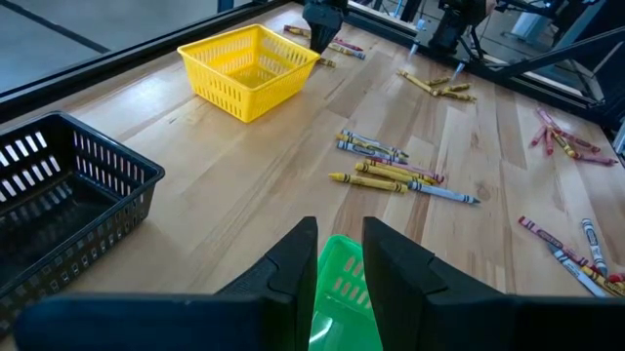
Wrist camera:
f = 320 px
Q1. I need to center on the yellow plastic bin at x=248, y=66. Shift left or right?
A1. left

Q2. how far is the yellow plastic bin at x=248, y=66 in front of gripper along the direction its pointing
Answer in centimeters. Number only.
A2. 40.0

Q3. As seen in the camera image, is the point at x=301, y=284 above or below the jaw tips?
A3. below

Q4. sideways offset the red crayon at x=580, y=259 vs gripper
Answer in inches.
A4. right: 11.1

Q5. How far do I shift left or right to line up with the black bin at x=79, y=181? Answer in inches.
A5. left: 8.4

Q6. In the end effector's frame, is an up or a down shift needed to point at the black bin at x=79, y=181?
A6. down

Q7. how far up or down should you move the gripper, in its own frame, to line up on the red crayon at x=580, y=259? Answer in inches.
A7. down: 5.8

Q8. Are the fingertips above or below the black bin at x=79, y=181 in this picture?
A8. below

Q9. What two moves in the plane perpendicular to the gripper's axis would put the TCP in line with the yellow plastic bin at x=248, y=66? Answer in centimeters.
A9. left: 11.0, then up: 5.1

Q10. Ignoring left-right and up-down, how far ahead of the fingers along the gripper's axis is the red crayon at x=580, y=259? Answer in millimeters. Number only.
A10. 198

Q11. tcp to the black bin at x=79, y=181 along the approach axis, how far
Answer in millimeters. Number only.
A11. 155

